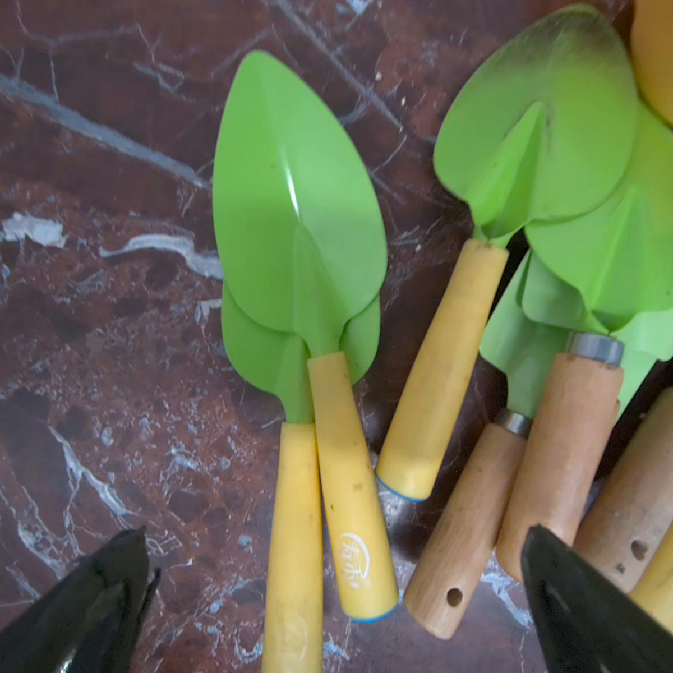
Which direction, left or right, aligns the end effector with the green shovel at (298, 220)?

Left

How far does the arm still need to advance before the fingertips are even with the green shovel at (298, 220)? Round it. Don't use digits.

Ten centimetres

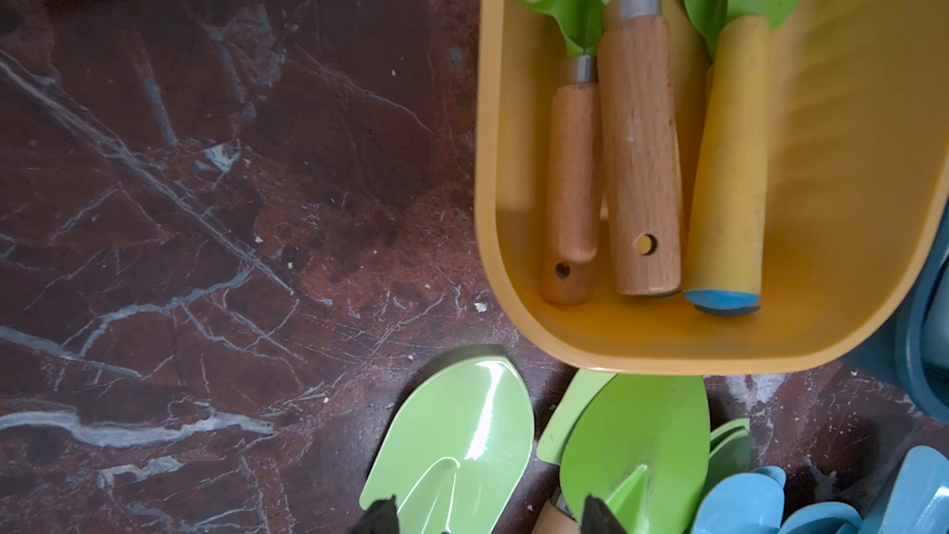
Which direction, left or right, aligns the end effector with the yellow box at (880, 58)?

Right

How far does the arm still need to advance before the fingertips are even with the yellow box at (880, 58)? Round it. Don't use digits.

Eleven centimetres

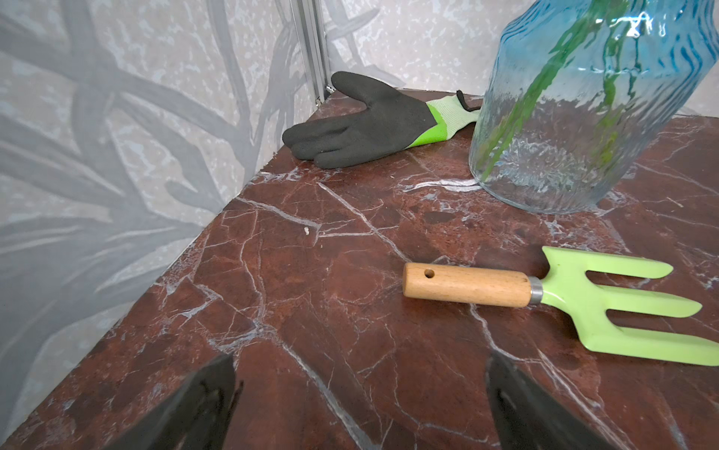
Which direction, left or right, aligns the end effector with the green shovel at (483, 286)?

Right

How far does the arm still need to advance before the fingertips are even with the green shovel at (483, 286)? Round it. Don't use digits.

Seven centimetres

